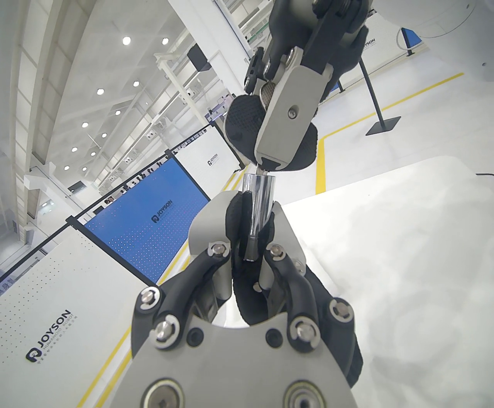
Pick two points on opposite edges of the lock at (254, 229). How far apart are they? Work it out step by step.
Real size ≈ 4.7 cm
Edge pixels: (252, 261), (259, 174)
Size in pixels = √((259 − 252)² + (261 − 174)²) = 87 px
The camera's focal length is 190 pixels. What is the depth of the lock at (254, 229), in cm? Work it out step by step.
Depth = focal length × real size ÷ size in pixels = 190 × 4.7 ÷ 87 = 10.3 cm
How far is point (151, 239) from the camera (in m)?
2.17
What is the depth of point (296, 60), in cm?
8.0
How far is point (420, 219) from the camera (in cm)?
37.2
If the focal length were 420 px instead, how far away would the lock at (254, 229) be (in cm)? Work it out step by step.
Depth = focal length × real size ÷ size in pixels = 420 × 4.7 ÷ 87 = 22.7 cm
